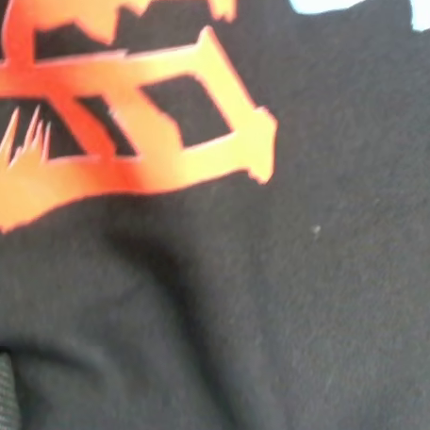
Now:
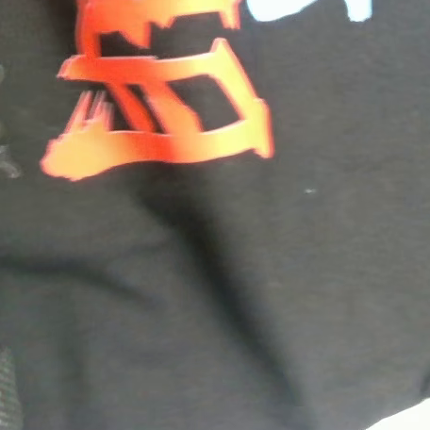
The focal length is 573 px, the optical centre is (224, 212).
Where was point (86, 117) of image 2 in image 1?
[16, 144]
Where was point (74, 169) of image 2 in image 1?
[3, 214]
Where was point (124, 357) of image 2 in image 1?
out of view
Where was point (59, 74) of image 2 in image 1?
out of view
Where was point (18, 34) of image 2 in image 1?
out of view
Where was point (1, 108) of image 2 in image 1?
out of view
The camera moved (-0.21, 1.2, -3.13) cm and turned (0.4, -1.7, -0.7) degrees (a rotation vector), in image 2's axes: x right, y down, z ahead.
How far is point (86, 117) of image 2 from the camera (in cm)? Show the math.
Same point in image 1: (16, 144)
Lens distortion: small
Without the rotation = (16, 144) rotated by (-0.4, 1.7, 0.7) degrees = (36, 146)
Disparity in x = 36 − 86 = -50 px
Pixels from centre = 36 − 224 = -188 px
Depth = (focal length × move right − pixels from centre × move ahead) ÷ disparity = (573 × (-0.21) − (-188) × (-3.13)) ÷ (-50) = (-120.33 − 588.44) ÷ (-50) = -708.77 ÷ (-50) = 14.2 cm
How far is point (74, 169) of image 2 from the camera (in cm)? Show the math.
Same point in image 1: (3, 214)
Lens distortion: small
Without the rotation = (3, 214) rotated by (-0.4, 1.7, 0.7) degrees = (22, 215)
Disparity in x = 22 − 74 = -52 px
Pixels from centre = 22 − 224 = -202 px
Depth = (focal length × move right − pixels from centre × move ahead) ÷ disparity = (573 × (-0.21) − (-202) × (-3.13)) ÷ (-52) = (-120.33 − 632.26) ÷ (-52) = -752.59 ÷ (-52) = 14.5 cm
